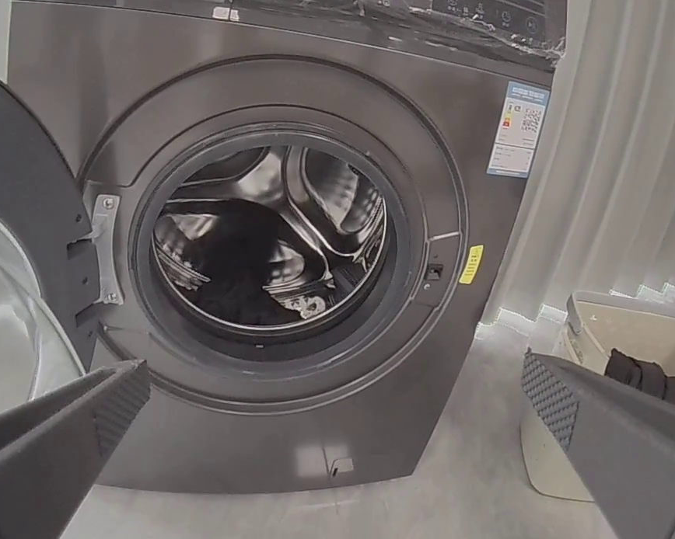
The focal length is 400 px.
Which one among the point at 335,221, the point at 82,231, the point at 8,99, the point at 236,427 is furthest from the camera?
the point at 335,221

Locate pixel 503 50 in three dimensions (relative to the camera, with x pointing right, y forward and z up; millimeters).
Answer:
(181, 367, 223)

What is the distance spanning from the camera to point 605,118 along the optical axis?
0.954 m

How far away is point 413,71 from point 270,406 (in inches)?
18.22

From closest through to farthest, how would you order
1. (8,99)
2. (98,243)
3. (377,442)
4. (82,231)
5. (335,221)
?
(8,99) < (82,231) < (98,243) < (377,442) < (335,221)

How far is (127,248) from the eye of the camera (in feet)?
1.311

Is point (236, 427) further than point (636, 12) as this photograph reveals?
No

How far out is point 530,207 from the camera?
39.65 inches

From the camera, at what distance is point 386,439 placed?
0.657 meters

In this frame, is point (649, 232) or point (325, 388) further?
point (649, 232)

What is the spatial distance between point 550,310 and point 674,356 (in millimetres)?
588

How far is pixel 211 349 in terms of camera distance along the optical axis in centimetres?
50.2

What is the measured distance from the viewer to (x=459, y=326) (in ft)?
1.841

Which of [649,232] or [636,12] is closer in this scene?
[636,12]

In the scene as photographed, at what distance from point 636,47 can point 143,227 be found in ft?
4.410

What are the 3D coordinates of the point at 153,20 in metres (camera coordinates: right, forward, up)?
(-0.163, 0.285, 0.209)

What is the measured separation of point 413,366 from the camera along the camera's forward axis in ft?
1.901

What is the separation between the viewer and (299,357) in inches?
21.07

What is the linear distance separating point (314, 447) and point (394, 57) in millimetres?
559

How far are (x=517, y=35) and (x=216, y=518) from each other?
80.6 cm

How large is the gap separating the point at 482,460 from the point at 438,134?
71.3 centimetres

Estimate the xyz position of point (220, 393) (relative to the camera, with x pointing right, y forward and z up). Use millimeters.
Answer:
(-152, 534, -169)

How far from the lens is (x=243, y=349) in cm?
53.9
